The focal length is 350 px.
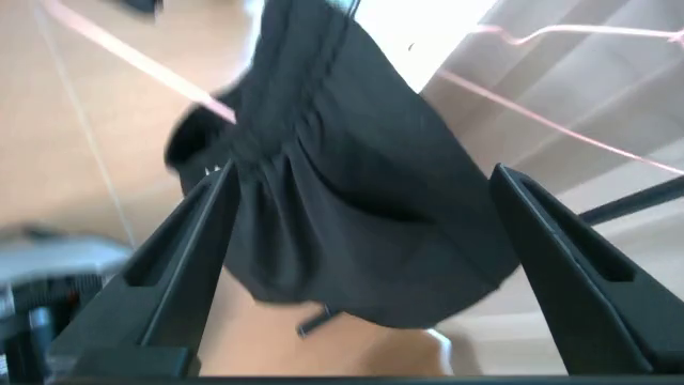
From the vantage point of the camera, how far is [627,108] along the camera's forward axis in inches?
22.50

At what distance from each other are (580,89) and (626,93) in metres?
0.068

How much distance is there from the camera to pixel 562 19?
2.008ft

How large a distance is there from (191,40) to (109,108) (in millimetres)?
448

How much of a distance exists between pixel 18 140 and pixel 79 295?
0.602 meters

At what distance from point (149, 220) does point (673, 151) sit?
126.1 cm

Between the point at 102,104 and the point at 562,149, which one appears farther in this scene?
the point at 102,104

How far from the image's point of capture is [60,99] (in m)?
1.147

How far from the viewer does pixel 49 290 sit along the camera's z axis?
2.708ft

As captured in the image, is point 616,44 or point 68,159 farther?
point 68,159

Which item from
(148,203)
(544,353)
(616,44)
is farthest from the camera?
(148,203)

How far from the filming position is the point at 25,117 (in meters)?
1.089

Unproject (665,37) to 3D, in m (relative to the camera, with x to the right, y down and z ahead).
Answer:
(0.480, -0.225, 0.490)

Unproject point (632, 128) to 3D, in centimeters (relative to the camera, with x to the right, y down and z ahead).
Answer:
(49.3, -10.5, 56.0)

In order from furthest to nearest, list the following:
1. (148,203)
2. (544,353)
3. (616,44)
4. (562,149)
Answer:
(148,203) > (544,353) > (562,149) > (616,44)

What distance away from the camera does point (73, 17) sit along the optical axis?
4.222 ft

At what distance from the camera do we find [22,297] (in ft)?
2.679

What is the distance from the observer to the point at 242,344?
41.49 inches

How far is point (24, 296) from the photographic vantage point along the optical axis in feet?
2.685

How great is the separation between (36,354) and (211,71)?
106.8 centimetres

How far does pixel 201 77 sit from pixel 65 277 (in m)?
0.862

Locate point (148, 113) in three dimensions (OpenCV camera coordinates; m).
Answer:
(-0.680, -0.281, 1.229)

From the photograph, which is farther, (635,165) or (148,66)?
(148,66)
